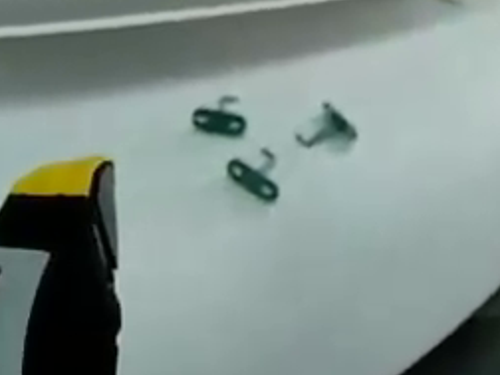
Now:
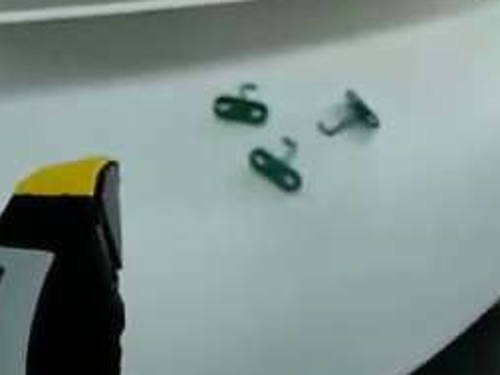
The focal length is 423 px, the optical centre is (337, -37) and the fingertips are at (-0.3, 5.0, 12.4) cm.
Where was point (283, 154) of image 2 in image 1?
[261, 165]
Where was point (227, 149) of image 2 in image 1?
[205, 161]
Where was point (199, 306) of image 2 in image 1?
[182, 315]
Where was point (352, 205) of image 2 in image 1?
[330, 216]
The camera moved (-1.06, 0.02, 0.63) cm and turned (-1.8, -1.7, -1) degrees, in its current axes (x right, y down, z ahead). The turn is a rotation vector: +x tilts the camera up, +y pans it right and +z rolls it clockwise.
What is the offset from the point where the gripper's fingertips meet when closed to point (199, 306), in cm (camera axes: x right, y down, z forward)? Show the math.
Match in image 1: (182, 315)
Lens distortion: too large to triangulate
Estimated depth ≈ 18.4 cm
Right of the camera ≈ -8.4 cm
Down from the camera ≈ 20.9 cm
From the fingertips = (right, down, depth) - fingertips = (-8.4, 20.9, 18.4) - (-0.3, 5.0, 12.4) = (-8.1, 15.9, 6.0) cm
Between the fingers? no
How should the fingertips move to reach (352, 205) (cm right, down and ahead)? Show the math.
Match in image 1: (330, 216)
Lens distortion: too large to triangulate
Estimated depth ≈ 28.4 cm
Right of the camera ≈ 1.1 cm
Down from the camera ≈ 18.4 cm
From the fingertips = (right, down, depth) - fingertips = (1.1, 18.4, 28.4) - (-0.3, 5.0, 12.4) = (1.4, 13.4, 16.0) cm
Between the fingers? no
